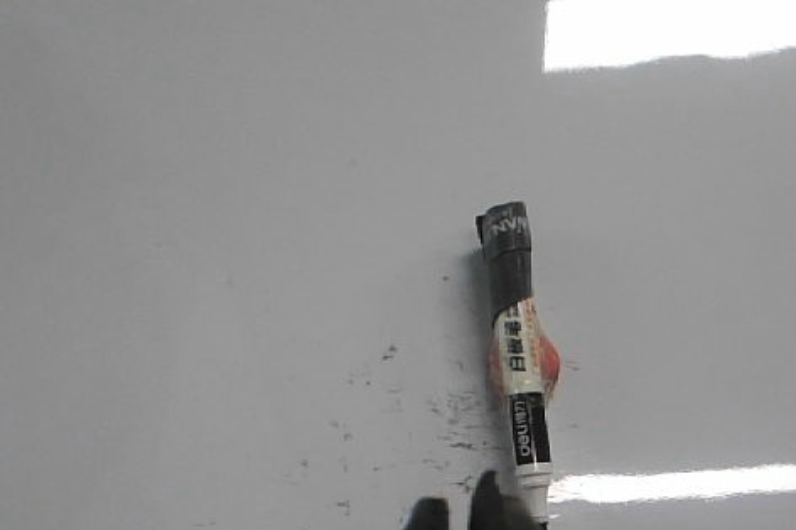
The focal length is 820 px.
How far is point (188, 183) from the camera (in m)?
0.37
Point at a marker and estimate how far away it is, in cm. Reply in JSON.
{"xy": [518, 355], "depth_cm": 32.7}
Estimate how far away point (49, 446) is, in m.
0.35
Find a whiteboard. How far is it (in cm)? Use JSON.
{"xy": [186, 254], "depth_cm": 36.5}
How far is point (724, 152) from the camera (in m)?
0.37
